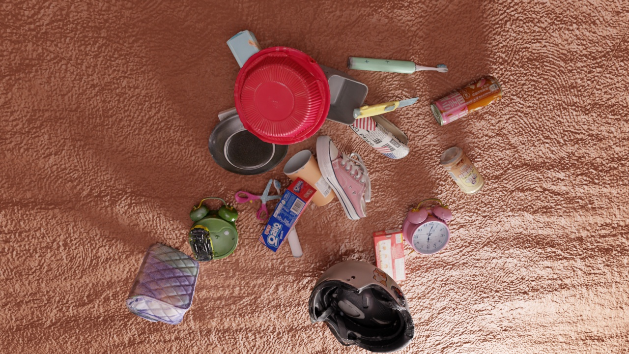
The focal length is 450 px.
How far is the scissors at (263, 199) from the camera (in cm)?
107.9
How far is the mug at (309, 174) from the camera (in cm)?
105.1
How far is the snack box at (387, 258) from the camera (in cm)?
119.0
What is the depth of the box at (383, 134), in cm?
101.5
